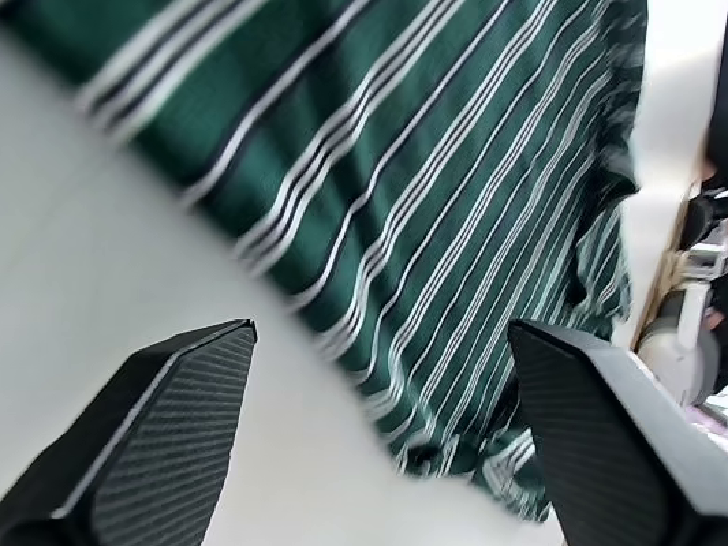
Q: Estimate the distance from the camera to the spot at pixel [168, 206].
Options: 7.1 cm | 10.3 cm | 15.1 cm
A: 10.3 cm
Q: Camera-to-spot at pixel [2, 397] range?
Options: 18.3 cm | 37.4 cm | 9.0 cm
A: 9.0 cm
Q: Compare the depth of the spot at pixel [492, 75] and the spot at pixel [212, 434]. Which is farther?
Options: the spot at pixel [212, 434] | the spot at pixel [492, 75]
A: the spot at pixel [492, 75]
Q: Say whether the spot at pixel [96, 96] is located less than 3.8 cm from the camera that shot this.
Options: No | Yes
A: No
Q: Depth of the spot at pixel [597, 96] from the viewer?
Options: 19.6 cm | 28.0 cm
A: 28.0 cm
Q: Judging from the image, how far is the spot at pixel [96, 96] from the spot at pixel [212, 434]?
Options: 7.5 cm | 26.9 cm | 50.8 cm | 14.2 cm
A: 7.5 cm
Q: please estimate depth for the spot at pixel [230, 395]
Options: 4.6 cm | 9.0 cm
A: 9.0 cm
